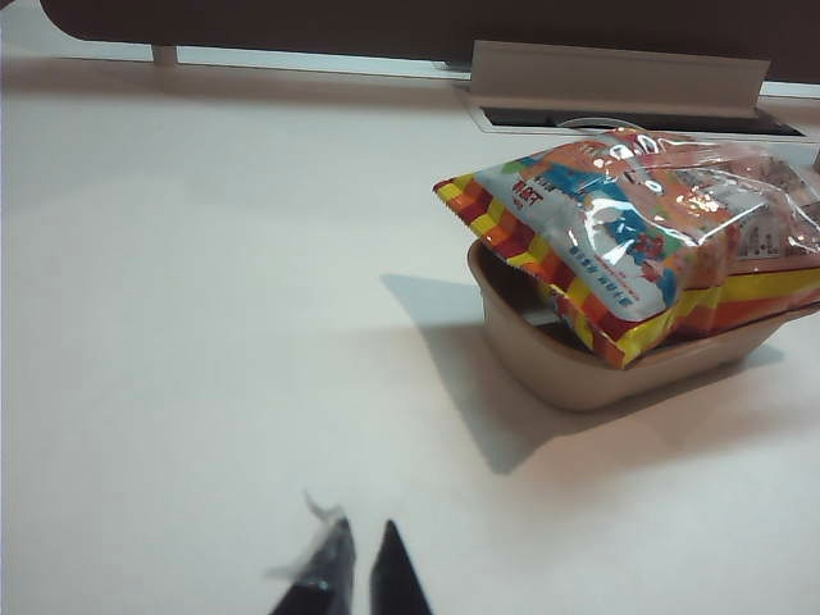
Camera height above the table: 205mm
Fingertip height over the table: 116mm
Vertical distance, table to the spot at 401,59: 23mm
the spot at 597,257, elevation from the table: 88mm
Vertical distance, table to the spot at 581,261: 86mm
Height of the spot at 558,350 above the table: 47mm
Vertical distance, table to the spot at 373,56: 25mm
